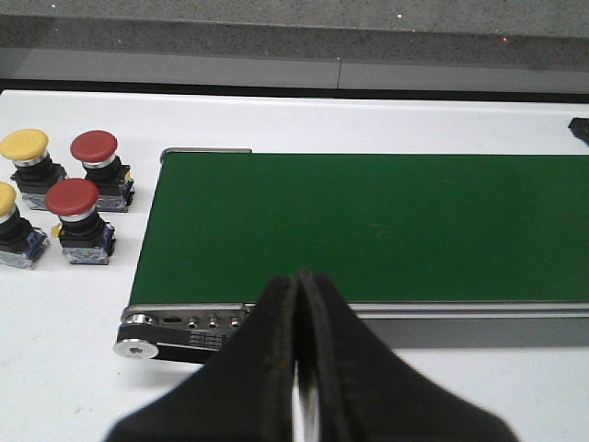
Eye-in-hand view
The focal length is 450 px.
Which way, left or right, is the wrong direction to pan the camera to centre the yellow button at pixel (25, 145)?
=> right
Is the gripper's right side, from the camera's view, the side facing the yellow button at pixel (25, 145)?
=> no
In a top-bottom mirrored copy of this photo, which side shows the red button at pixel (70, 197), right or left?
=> left
